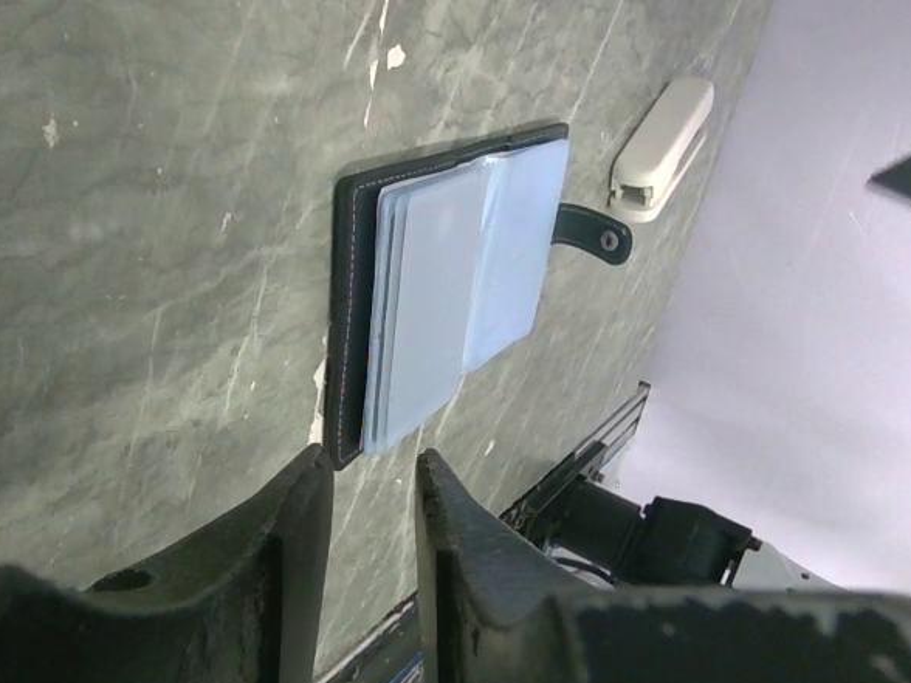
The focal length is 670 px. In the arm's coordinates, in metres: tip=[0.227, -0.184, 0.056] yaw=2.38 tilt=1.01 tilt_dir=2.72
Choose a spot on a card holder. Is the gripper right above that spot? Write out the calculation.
Card holder: pixel (448, 225)
Going straight down, the gripper lands at: (206, 376)
Error right in the image ≈ 0.097 m
Error up in the image ≈ 0.013 m
Image right, in the arm's axes = (cos(yaw), sin(yaw)) = (cos(2.38), sin(2.38)) = (-0.724, 0.690)
Image up, in the arm's axes = (-sin(yaw), cos(yaw)) = (-0.690, -0.724)
Move = error right × image right + error up × image up = 0.097 × (-0.724, 0.690) + 0.013 × (-0.690, -0.724) = (-0.079, 0.058) m
New position = tip + move = (0.227, -0.184) + (-0.079, 0.058) = (0.148, -0.126) m
Length of the move = √((-0.079)² + 0.058²) = 0.098 m
Lined up (within 0.02 m)? 0.098 ≥ 0.02, so no
